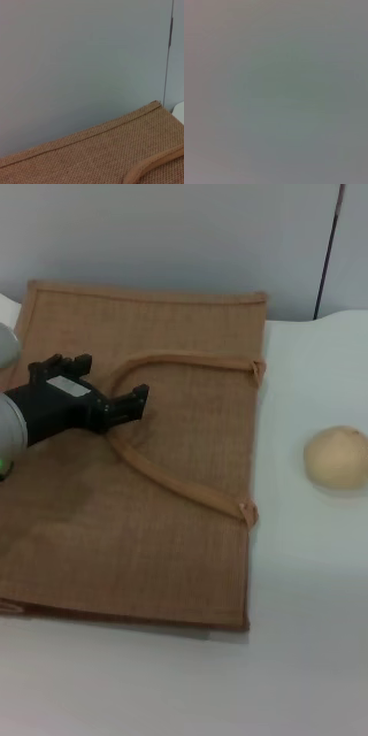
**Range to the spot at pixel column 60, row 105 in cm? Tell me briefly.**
Roughly 32.7 cm from the viewpoint.

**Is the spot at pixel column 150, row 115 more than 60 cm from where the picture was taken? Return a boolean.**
false

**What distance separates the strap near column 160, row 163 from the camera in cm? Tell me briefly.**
Somewhere near 24.1 cm.

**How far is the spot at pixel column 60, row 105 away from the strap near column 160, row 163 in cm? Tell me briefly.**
About 15.4 cm.

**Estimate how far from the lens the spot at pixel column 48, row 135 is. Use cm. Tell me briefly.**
Roughly 33.6 cm from the viewpoint.

